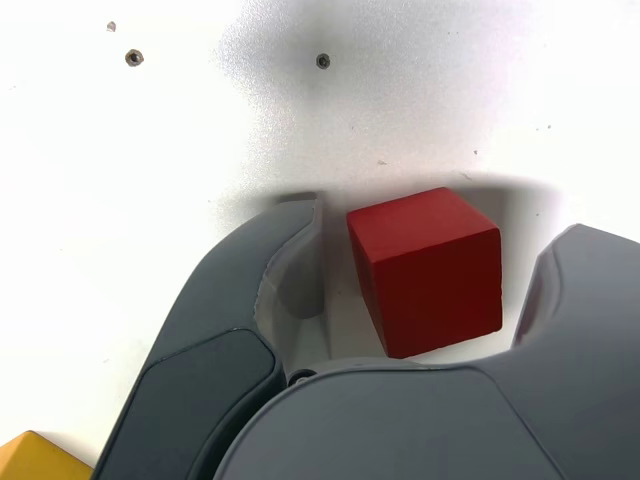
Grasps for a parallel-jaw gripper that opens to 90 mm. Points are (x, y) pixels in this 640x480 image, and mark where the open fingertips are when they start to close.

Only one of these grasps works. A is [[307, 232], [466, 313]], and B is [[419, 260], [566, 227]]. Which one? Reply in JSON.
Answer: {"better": "A", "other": "finger_hits_object"}

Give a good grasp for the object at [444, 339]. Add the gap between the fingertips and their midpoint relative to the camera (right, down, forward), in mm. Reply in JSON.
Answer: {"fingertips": [[308, 283], [508, 230]], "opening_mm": 80, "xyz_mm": [35, 6, 149]}

